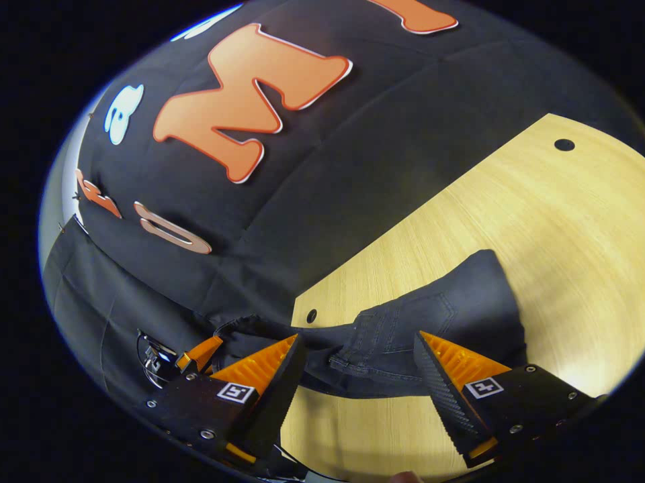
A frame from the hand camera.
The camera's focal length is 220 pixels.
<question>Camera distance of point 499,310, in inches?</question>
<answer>Roughly 7.4 inches.</answer>
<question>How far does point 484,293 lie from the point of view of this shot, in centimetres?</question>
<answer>Somewhere near 21.5 centimetres.</answer>
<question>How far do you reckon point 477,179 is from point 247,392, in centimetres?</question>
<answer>They're about 53.9 centimetres apart.</answer>
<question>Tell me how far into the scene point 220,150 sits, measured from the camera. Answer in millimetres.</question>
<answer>The camera is 372 millimetres from point 220,150.</answer>
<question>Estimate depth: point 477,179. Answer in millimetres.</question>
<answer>The depth is 372 millimetres.</answer>
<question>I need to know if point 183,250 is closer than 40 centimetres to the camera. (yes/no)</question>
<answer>No.</answer>
